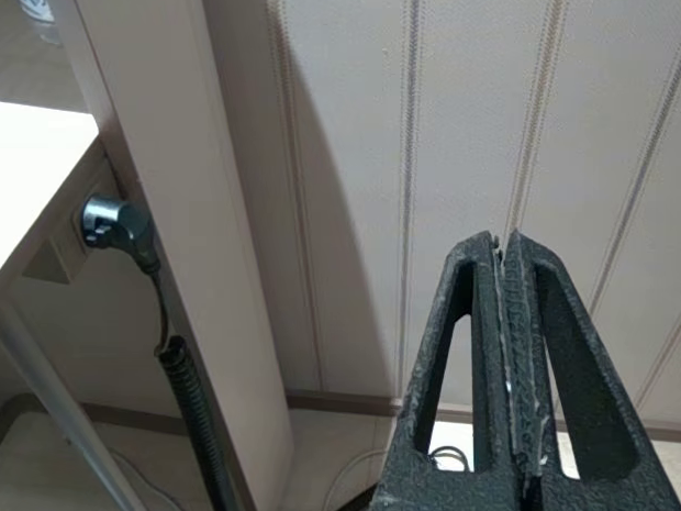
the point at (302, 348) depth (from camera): 39.8 in.
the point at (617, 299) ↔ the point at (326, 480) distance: 23.4 in.
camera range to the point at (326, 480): 45.7 in.
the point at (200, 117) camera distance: 24.0 in.
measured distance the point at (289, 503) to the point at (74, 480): 13.7 in.
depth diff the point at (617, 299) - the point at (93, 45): 14.7 in.
